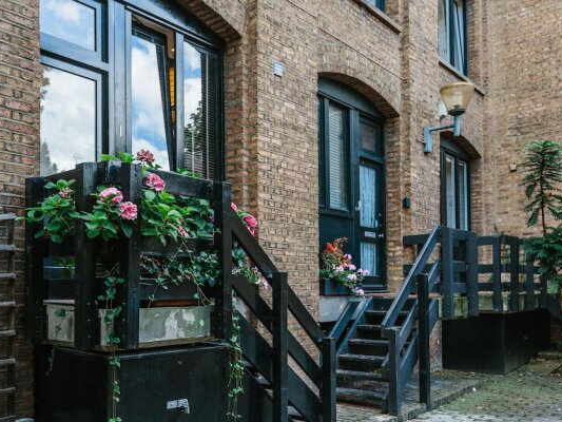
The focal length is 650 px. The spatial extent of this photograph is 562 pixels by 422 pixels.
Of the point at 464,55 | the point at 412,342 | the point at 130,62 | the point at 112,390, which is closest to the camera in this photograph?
the point at 112,390

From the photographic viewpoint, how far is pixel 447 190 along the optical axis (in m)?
12.0

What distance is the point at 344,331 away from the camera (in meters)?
8.07

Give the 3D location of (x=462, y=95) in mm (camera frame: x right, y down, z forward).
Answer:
(2456, -1564, 8863)

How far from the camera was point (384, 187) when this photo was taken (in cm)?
969

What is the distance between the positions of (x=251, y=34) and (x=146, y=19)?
4.09ft

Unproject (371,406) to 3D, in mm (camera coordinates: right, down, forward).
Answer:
(956, 2064, 6889)

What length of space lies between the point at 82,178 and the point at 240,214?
5.23ft

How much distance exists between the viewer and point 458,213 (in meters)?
12.3

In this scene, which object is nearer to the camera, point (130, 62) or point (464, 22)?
point (130, 62)

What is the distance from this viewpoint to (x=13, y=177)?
450 centimetres

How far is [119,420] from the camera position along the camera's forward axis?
383 cm

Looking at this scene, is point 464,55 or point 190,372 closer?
point 190,372

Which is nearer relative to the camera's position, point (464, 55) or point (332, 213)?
point (332, 213)

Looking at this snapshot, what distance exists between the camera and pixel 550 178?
10.1m

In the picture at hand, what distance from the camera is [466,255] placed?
26.7ft

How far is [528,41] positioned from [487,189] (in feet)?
9.42

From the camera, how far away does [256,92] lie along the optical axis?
6.77 metres

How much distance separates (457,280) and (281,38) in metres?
3.83

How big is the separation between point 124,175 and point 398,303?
12.9ft

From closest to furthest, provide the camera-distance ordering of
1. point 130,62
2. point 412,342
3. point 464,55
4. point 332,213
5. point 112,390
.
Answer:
1. point 112,390
2. point 130,62
3. point 412,342
4. point 332,213
5. point 464,55

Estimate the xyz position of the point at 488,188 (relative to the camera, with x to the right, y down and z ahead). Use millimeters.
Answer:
(3964, -433, 12493)

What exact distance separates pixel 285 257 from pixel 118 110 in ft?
7.84
